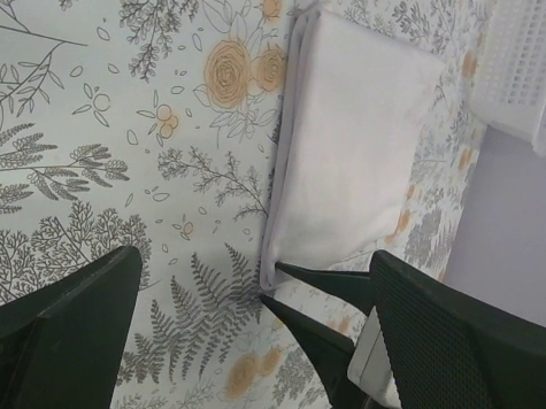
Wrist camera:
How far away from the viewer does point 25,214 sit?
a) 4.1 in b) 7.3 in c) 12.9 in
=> b
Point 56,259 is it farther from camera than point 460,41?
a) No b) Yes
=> a
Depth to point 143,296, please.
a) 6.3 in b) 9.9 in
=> b
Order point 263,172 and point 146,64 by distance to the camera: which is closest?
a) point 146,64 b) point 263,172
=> a
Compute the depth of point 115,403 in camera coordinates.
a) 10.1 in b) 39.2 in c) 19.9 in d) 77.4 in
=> a
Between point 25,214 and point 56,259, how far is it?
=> 1.1 in
